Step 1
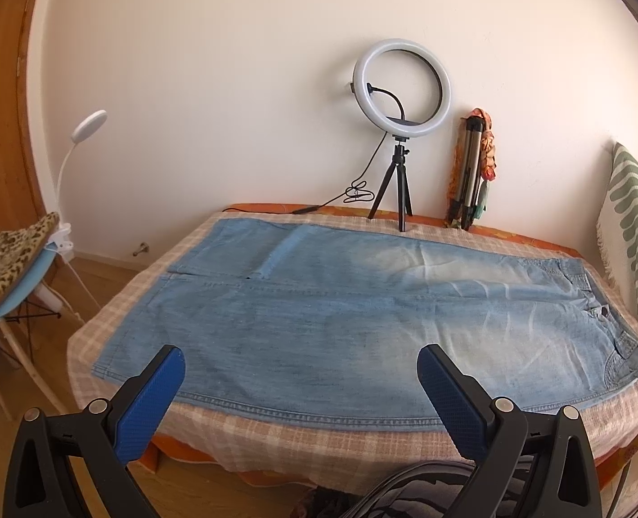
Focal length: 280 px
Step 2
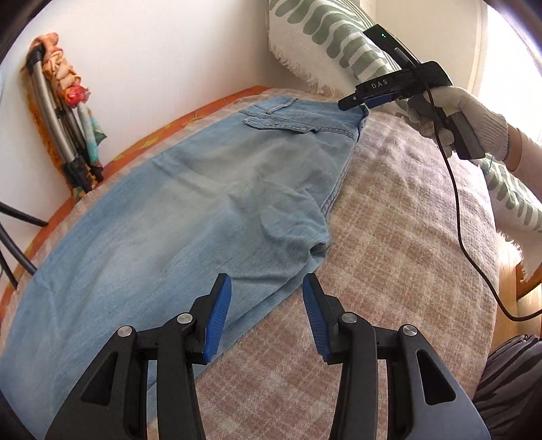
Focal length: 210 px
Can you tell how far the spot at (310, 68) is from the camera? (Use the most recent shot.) 36 centimeters.
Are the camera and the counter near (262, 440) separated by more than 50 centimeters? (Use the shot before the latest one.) No.
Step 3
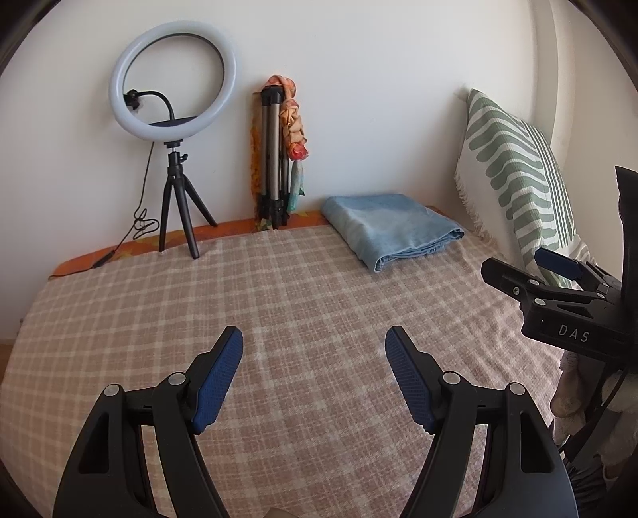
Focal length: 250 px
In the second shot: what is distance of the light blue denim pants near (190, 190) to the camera 20 centimeters.
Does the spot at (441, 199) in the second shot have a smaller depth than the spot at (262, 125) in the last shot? Yes.
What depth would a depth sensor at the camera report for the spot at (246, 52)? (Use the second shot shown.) 39 centimeters.
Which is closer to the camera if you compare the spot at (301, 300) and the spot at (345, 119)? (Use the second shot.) The spot at (301, 300).
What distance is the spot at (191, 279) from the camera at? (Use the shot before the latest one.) 14 centimeters.
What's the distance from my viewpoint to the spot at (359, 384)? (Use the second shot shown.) 4 centimeters.
